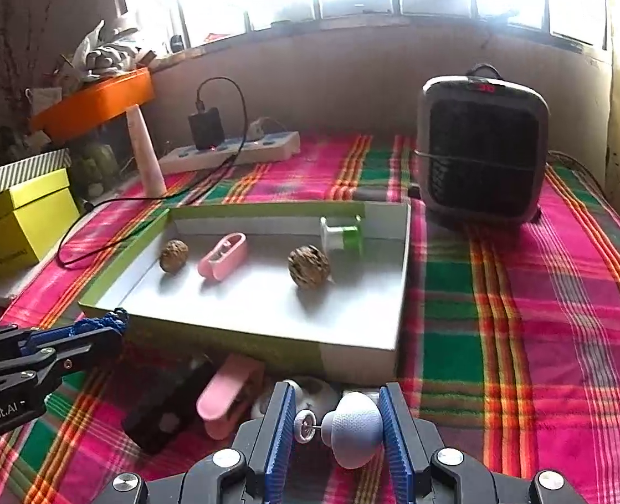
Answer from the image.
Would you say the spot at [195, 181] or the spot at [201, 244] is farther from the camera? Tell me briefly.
The spot at [195, 181] is the more distant one.
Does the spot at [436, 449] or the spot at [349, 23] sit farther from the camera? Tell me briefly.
The spot at [349, 23], by depth.
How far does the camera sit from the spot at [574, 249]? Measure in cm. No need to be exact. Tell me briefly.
25 cm or so.
